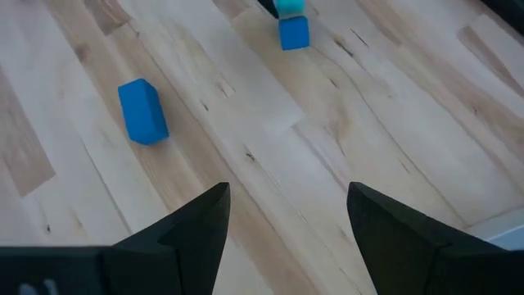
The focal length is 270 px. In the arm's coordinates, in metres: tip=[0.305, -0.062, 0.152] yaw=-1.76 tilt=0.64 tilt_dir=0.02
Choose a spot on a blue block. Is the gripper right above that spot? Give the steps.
Blue block: at (146, 126)
Spot straight below the gripper: (300, 211)
Offset right in the image ≈ -0.149 m
Offset up in the image ≈ 0.082 m
Image right, in the arm's axes = (cos(yaw), sin(yaw)) = (cos(-1.76), sin(-1.76)) = (-0.188, -0.982)
Image up, in the arm's axes = (-sin(yaw), cos(yaw)) = (0.982, -0.188)
Move = offset right × image right + offset up × image up = -0.149 × (-0.188, -0.982) + 0.082 × (0.982, -0.188) = (0.109, 0.131) m
New position = tip + move = (0.305, -0.062) + (0.109, 0.131) = (0.414, 0.069) m
Length of the move = √(0.109² + 0.131²) = 0.170 m
Lined up (within 0.02 m)? 0.170 ≥ 0.02, so no
